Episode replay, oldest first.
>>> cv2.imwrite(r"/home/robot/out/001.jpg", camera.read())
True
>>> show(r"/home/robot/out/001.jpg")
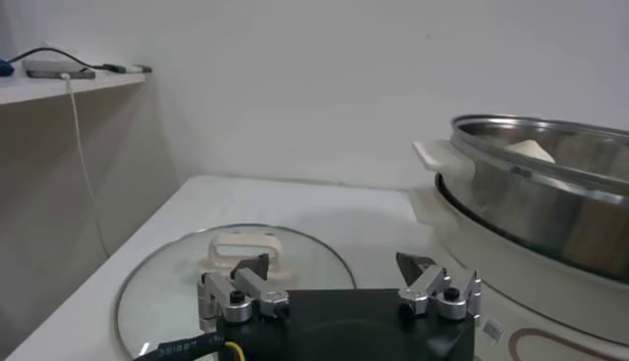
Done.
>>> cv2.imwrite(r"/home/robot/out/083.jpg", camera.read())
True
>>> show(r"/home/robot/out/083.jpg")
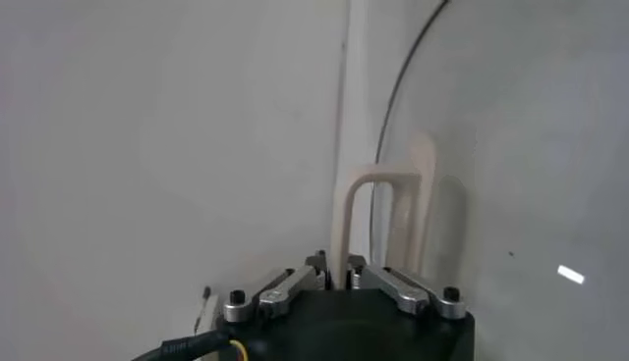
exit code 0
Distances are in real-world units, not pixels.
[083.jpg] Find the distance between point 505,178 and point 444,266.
About 10 cm apart.
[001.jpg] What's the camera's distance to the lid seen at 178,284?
Depth: 40 cm.
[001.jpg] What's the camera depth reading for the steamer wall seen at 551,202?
24 cm, roughly.
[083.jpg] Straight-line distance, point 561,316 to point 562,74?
approx 9 cm
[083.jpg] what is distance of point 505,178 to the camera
Close to 15 cm.
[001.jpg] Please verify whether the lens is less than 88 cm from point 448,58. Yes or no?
Yes.
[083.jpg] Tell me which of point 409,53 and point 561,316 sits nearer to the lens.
Point 561,316 is nearer.
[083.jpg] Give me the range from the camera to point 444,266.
It's 23 cm away.
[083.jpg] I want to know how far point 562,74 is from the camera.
Looks like 12 cm.
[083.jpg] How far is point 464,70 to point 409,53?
Straight line: 8 cm.
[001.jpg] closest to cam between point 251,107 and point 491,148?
Point 491,148 is closest.
